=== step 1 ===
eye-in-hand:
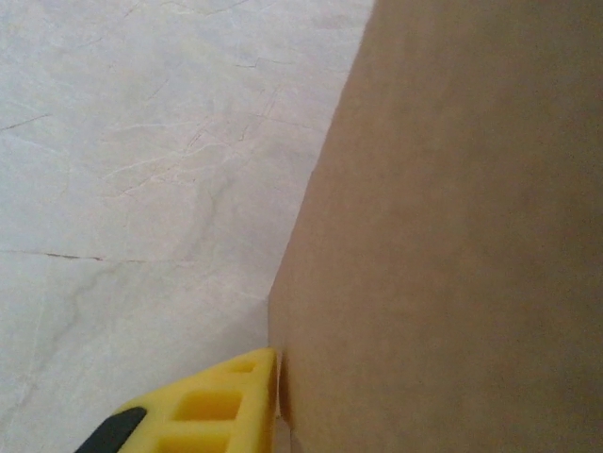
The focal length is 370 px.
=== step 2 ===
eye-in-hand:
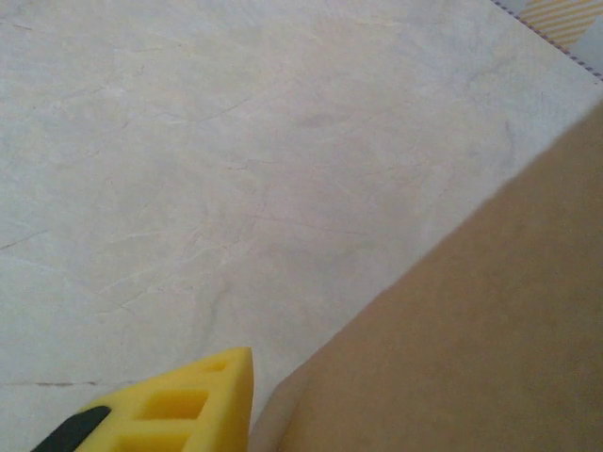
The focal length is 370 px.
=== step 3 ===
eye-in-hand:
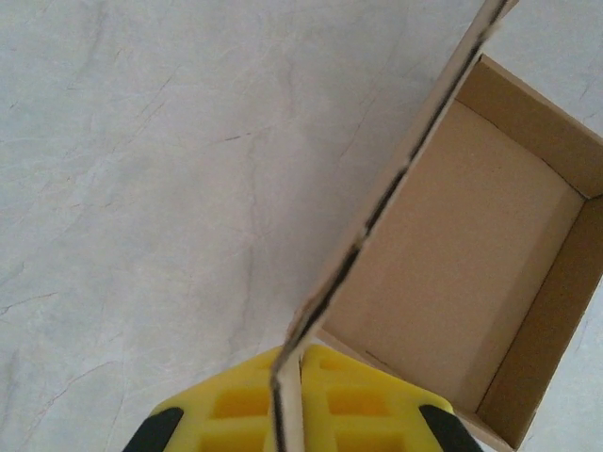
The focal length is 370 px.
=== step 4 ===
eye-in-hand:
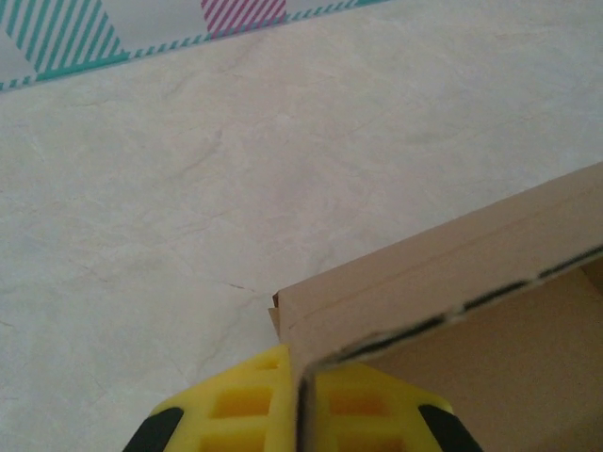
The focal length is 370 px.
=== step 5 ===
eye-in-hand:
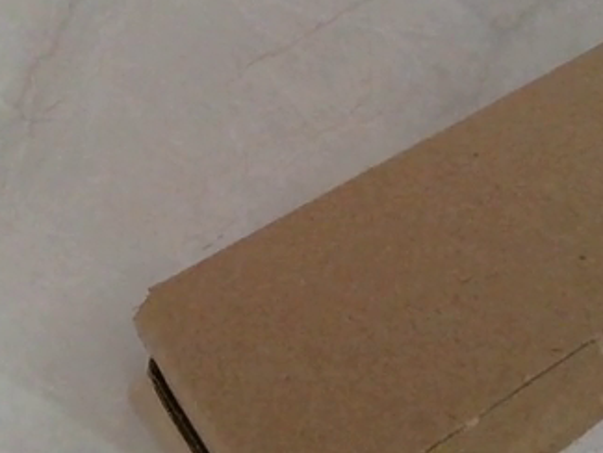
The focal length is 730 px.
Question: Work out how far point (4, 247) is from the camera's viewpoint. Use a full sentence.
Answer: The camera sees point (4, 247) at a depth of 8.6 in.

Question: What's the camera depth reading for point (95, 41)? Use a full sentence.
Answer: The depth of point (95, 41) is 9.4 in.

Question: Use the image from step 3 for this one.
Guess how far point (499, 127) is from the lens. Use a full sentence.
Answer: The depth at point (499, 127) is 10.7 in.

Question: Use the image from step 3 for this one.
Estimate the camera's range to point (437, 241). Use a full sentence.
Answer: Point (437, 241) appears at a camera distance of 10.2 in.

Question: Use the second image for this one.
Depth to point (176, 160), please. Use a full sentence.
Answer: The z-distance from the camera to point (176, 160) is 7.4 in.

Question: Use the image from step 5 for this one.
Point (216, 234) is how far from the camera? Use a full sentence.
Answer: The picture puts point (216, 234) at a depth of 9.4 in.

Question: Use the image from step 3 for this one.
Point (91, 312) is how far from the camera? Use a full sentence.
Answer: Relative to the camera, point (91, 312) sits at a depth of 9.0 in.

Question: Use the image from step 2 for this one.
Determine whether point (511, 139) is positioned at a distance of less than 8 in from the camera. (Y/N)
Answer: N

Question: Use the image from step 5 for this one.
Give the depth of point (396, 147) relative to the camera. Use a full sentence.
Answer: The camera sees point (396, 147) at a depth of 10.2 in.

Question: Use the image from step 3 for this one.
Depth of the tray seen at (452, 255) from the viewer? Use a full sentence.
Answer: The camera is separated from the tray seen at (452, 255) by 10.2 in.

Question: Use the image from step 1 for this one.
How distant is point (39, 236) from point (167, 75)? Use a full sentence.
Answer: The distance from point (167, 75) to point (39, 236) is 3.6 in.

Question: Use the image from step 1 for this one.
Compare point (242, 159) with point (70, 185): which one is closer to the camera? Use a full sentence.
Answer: Comparing point (242, 159) and point (70, 185), the smaller distance from the camera belongs to point (70, 185).

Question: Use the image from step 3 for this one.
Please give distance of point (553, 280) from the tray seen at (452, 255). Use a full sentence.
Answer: The direct distance between point (553, 280) and the tray seen at (452, 255) works out to 2.9 in.

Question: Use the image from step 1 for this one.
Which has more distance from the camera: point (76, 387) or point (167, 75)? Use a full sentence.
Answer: As for point (167, 75) and point (76, 387), the farther away is point (167, 75).

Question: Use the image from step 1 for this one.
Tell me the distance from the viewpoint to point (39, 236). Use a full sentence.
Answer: Looking through the camera, point (39, 236) is about 5.1 in away.

